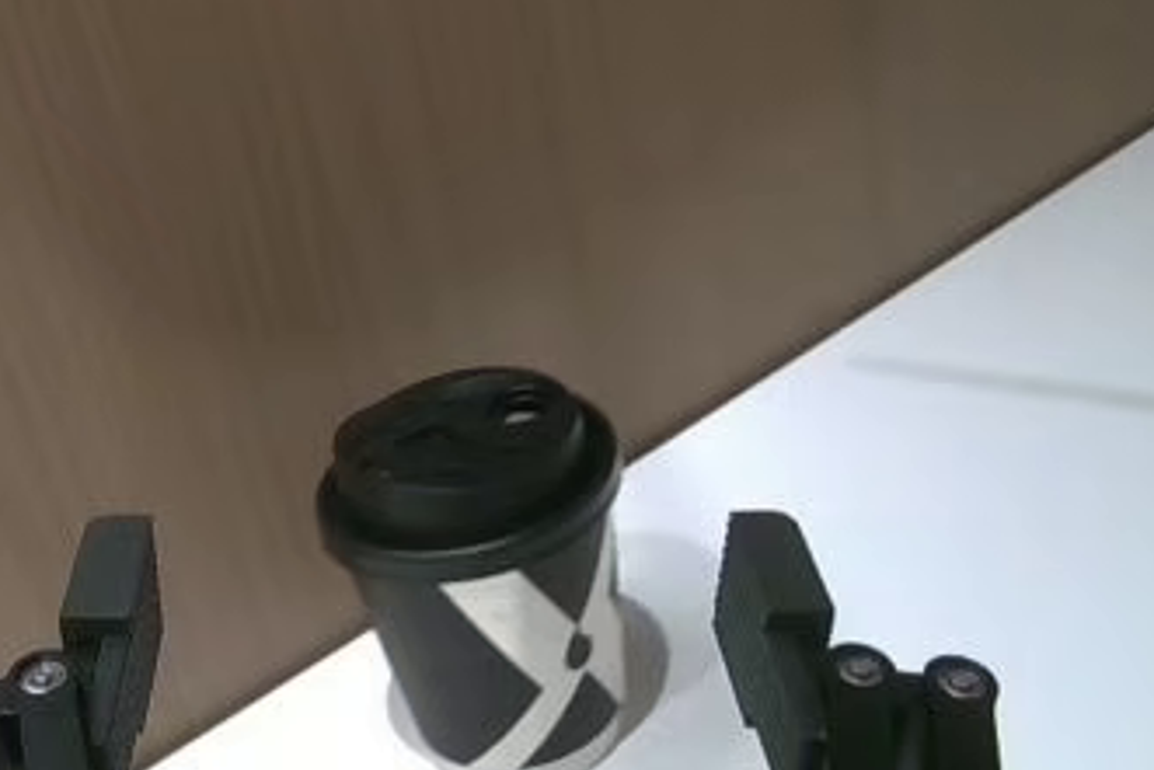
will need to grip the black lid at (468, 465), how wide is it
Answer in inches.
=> roughly 3.2 in
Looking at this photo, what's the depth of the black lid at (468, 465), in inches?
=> roughly 14.7 in
